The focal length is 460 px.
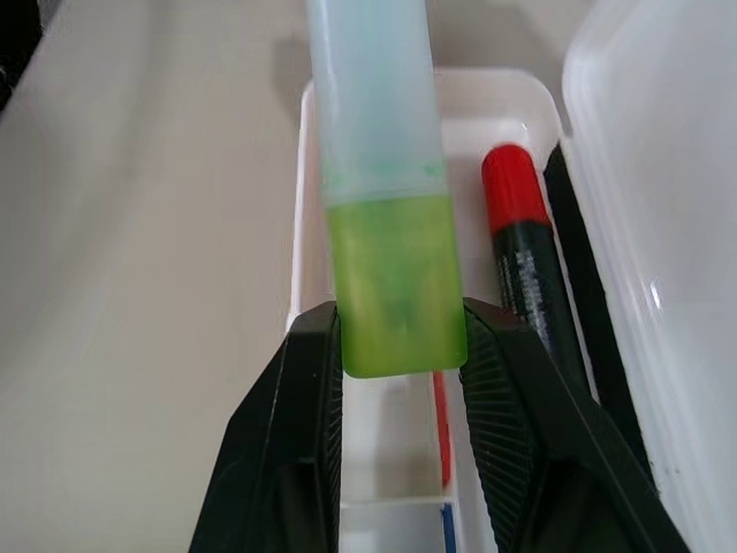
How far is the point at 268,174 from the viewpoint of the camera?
15.4cm

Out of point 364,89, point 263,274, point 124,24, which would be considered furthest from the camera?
point 124,24

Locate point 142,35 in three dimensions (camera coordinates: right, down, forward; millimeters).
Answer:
(-92, -101, 187)

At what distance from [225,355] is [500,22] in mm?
176

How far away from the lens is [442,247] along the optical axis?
0.092 m

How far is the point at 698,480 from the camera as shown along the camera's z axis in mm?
108

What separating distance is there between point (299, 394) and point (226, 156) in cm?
11.6

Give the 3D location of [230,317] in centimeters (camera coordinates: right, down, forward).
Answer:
(-3.8, 1.2, 13.1)

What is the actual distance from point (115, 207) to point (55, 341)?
47mm

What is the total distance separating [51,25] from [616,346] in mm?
243

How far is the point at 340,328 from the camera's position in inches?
3.58

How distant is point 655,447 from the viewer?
0.114 m

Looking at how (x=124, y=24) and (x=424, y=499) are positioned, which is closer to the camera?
(x=424, y=499)

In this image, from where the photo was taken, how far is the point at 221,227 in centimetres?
14.5

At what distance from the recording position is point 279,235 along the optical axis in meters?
0.143

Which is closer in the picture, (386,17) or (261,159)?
(386,17)

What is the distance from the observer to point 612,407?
0.124 meters

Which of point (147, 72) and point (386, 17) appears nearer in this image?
point (386, 17)

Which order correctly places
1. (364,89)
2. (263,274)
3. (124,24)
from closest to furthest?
(364,89), (263,274), (124,24)

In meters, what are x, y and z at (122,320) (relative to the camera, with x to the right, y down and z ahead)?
(-0.070, 0.013, 0.132)

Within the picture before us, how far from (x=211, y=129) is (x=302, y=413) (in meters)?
0.132

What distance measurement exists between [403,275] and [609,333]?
0.078 metres

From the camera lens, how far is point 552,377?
67 millimetres
